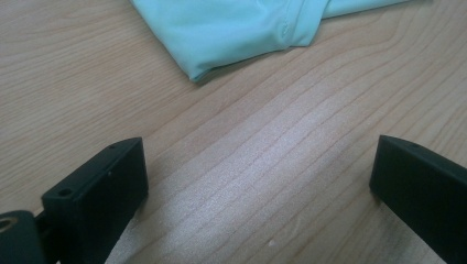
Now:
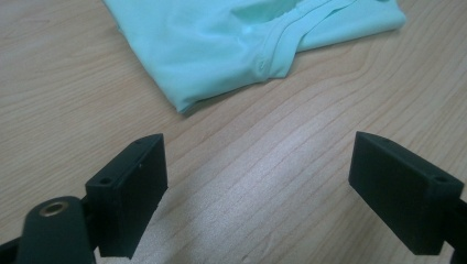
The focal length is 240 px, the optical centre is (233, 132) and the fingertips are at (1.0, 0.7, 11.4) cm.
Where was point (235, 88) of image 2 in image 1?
[255, 55]
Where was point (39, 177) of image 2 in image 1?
[33, 149]
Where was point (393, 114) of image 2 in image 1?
[429, 88]
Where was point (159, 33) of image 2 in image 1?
out of view
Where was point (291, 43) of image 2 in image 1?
[316, 8]
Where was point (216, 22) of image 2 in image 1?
out of view
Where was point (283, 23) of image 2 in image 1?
out of view
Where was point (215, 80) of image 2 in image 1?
[232, 45]
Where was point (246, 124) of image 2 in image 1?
[266, 95]
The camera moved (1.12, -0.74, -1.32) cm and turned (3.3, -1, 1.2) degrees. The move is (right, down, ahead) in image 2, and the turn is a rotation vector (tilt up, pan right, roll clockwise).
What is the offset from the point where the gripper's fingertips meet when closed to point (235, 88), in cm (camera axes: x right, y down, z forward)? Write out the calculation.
Match in image 1: (255, 55)
Lens distortion: small
Without the rotation = (255, 55) rotated by (-3.3, 1, -1.2) degrees = (257, 69)
Disparity in x = 257 - 235 = 22 px
Pixels from centre = 257 - 233 = 24 px
Depth = (focal length * move right - pixels from centre * move ahead) / disparity = (240 * 1.12 - 24 * (-1.32)) / 22 = (268.8 - (-31.68)) / 22 = 300.48 / 22 = 13.7 cm
Right of the camera = (x - centre x) * depth / focal length = (235 - 233) * 13.7 / 240 = 0.1 cm
Down from the camera = (y - centre y) * depth / focal length = (88 - 132) * 13.7 / 240 = -2.5 cm
Offset = (right, down, depth) - fingertips = (0.1, -2.5, 13.7) - (1.0, 0.7, 11.4) = (-0.9, -3.2, 2.3) cm
Between the fingers? no
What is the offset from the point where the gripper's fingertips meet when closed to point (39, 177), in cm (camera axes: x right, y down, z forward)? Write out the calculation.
Match in image 1: (33, 149)
Lens distortion: small, but the parallax is too slight for a reliable depth
Estimated depth ~ 12.1 cm
Right of the camera = (x - centre x) * depth / focal length = (39 - 233) * 12.1 / 240 = -9.8 cm
Down from the camera = (y - centre y) * depth / focal length = (177 - 132) * 12.1 / 240 = 2.3 cm
Offset = (right, down, depth) - fingertips = (-9.8, 2.3, 12.1) - (1.0, 0.7, 11.4) = (-10.8, 1.6, 0.7) cm
Between the fingers? no
